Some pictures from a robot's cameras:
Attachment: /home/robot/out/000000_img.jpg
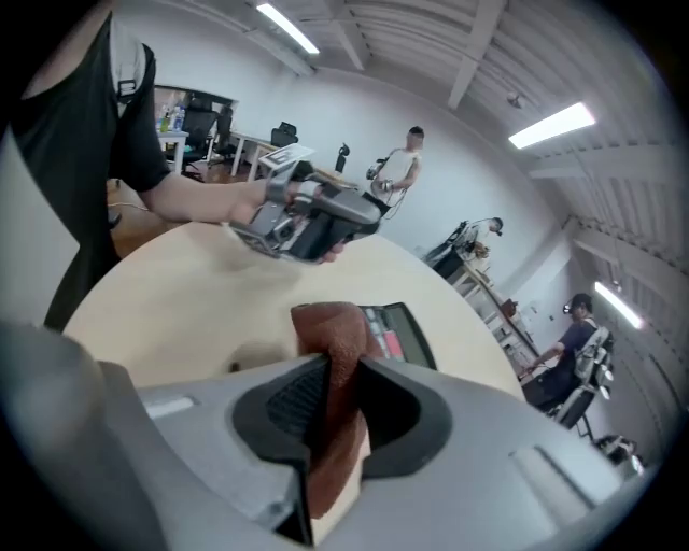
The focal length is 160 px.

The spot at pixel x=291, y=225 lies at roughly 0.20m from the camera.
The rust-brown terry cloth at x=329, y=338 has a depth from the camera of 0.10m.
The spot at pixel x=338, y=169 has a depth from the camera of 2.43m.
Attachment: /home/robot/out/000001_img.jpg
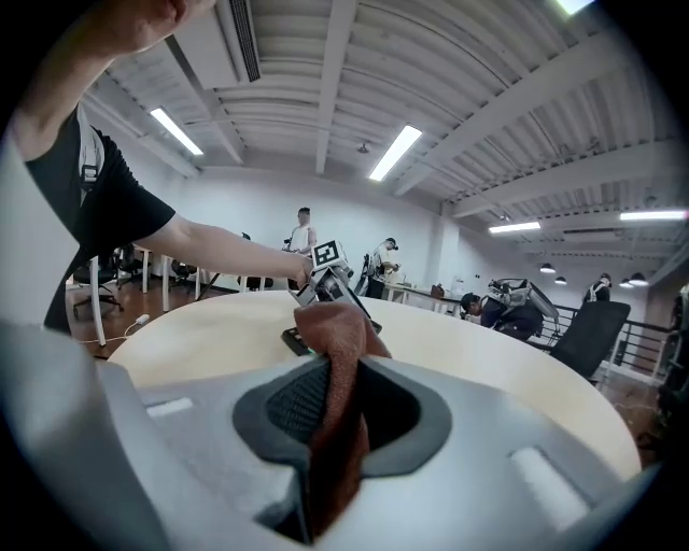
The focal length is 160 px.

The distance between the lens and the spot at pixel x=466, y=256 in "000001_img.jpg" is 3.83m.
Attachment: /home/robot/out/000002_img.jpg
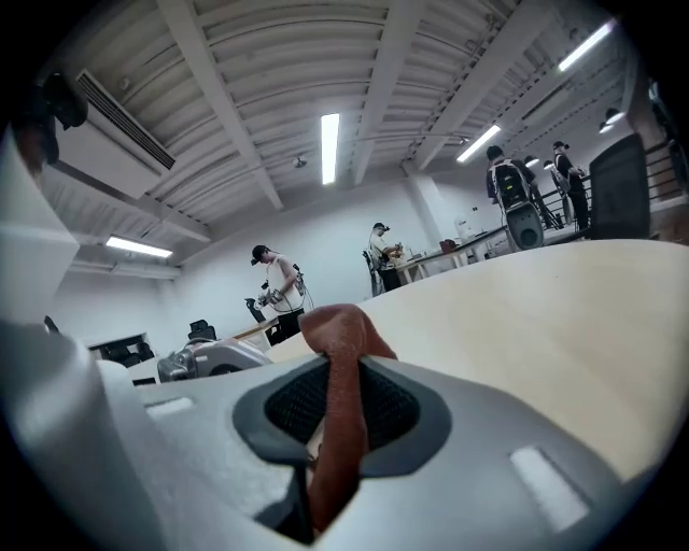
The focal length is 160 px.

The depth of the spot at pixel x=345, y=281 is 3.26m.
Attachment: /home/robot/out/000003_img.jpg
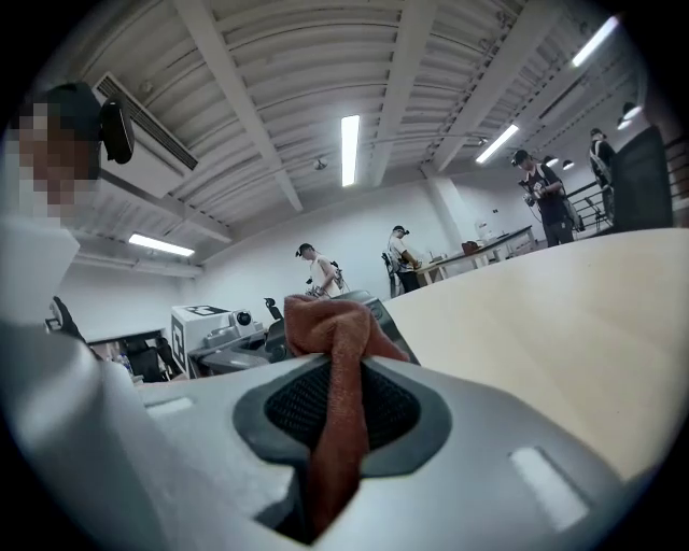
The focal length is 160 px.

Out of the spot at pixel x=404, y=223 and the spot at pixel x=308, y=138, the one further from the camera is the spot at pixel x=404, y=223.
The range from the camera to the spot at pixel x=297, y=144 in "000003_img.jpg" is 1.95m.
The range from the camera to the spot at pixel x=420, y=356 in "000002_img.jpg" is 0.23m.
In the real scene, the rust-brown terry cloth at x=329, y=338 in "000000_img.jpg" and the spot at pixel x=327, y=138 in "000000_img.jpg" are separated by 3.77m, point to point.
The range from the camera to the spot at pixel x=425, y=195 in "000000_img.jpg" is 2.51m.
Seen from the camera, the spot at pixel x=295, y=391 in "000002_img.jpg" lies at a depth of 0.08m.
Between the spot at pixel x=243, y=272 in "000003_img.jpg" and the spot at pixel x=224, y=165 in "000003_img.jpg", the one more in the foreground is the spot at pixel x=224, y=165 in "000003_img.jpg".
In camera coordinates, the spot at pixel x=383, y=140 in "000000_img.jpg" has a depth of 2.34m.
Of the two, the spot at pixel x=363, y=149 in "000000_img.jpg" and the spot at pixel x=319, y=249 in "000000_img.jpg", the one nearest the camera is the spot at pixel x=319, y=249 in "000000_img.jpg".
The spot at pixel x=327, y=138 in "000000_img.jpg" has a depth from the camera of 2.64m.
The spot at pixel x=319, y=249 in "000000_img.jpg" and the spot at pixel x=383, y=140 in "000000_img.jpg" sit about 3.25m from each other.
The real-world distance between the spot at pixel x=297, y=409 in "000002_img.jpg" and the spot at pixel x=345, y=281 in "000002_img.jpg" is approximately 3.19m.
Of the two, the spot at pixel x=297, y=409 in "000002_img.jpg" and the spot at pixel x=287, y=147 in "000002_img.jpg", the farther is the spot at pixel x=287, y=147 in "000002_img.jpg".
